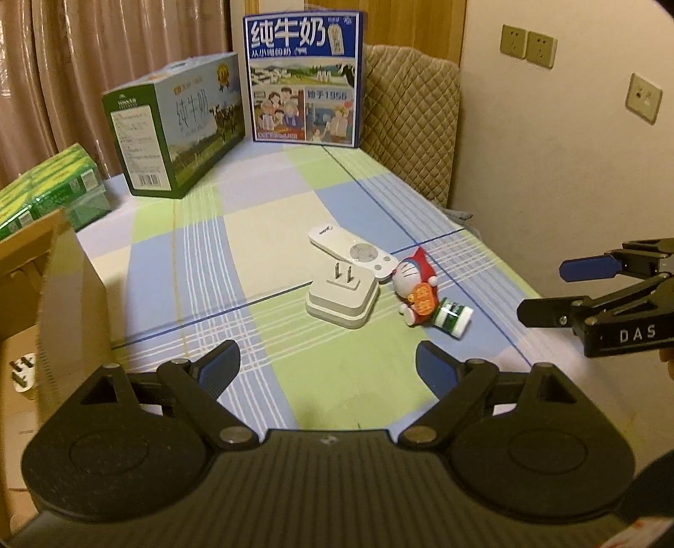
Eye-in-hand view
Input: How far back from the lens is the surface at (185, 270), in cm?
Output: 35.5 cm
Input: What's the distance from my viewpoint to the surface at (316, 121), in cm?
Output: 56.7 cm
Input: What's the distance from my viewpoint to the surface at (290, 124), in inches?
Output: 22.9 in
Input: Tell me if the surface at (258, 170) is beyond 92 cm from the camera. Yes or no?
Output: No
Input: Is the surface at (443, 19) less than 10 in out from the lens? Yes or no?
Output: No
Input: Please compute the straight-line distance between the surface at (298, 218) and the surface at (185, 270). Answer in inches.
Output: 6.6 in
